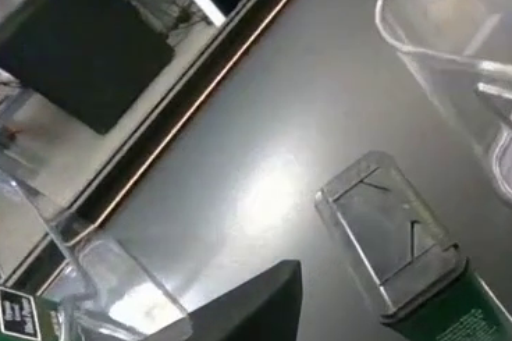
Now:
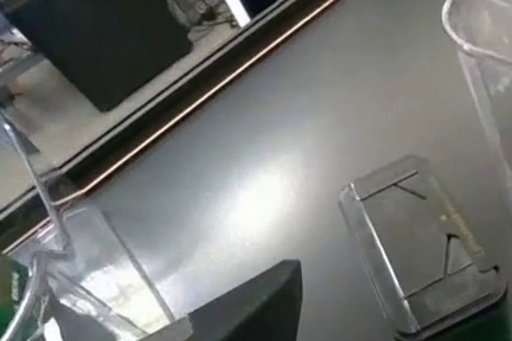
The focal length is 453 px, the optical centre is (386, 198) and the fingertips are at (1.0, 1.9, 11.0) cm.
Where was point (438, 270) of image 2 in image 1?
[406, 255]
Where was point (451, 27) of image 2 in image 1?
[385, 28]
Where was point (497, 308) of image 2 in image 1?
[461, 280]
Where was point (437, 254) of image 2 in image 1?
[404, 240]
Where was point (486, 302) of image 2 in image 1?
[449, 278]
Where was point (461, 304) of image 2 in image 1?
[428, 282]
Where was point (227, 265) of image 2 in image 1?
[240, 269]
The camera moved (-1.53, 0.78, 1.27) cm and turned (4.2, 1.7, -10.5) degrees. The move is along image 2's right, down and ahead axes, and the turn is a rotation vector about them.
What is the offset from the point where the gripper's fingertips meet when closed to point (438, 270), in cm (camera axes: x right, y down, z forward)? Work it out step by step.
Match in image 1: (406, 255)
Lens distortion: small
With the camera's turn undone = (406, 255) rotated by (-4.2, -1.7, 10.5) degrees = (379, 290)
Disparity in x = 379 - 438 = -59 px
Pixels from centre = 379 - 386 = -7 px
Depth = (focal length * move right - pixels from centre * move ahead) / disparity = (453 * (-1.53) - (-7) * 1.27) / (-59) = (-693.09 - (-8.89)) / (-59) = -684.2 / (-59) = 11.6 cm
Right of the camera = (x - centre x) * depth / focal length = (438 - 386) * 11.6 / 453 = 1.3 cm
Down from the camera = (y - centre y) * depth / focal length = (270 - 198) * 11.6 / 453 = 1.8 cm
Offset = (right, down, depth) - fingertips = (1.3, 1.8, 11.6) - (1.0, 1.9, 11.0) = (0.3, -0.1, 0.6) cm
Is that point where the fingertips would close? maybe
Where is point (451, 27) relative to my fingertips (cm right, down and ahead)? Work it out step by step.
Match in image 1: (385, 28)
Lens distortion: small
With the camera's turn undone = (385, 28) rotated by (-4.2, -1.7, 10.5) degrees = (399, 66)
Disparity in x = 399 - 451 = -52 px
Pixels from centre = 399 - 386 = 13 px
Depth = (focal length * move right - pixels from centre * move ahead) / disparity = (453 * (-1.53) - 13 * 1.27) / (-52) = (-693.09 - 16.51) / (-52) = -709.6 / (-52) = 13.6 cm
Right of the camera = (x - centre x) * depth / focal length = (451 - 386) * 13.6 / 453 = 2.0 cm
Down from the camera = (y - centre y) * depth / focal length = (27 - 198) * 13.6 / 453 = -5.1 cm
Offset = (right, down, depth) - fingertips = (2.0, -5.1, 13.6) - (1.0, 1.9, 11.0) = (1.0, -7.0, 2.6) cm
Is that point where the fingertips would close? no
